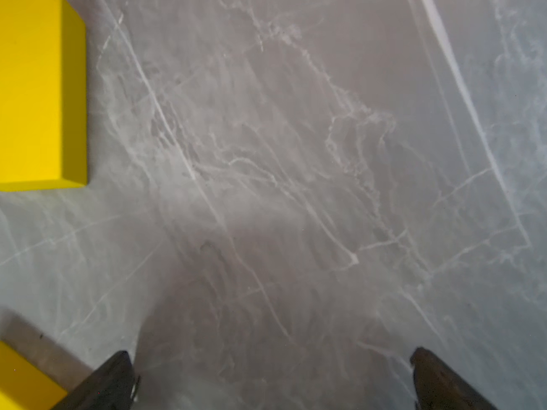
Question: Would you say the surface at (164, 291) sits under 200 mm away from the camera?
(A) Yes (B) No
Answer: (A) Yes

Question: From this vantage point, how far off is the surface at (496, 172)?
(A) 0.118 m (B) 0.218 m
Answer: (A) 0.118 m

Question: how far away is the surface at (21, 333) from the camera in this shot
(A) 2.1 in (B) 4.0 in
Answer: (B) 4.0 in

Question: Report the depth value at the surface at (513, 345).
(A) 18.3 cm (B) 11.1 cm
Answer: (B) 11.1 cm

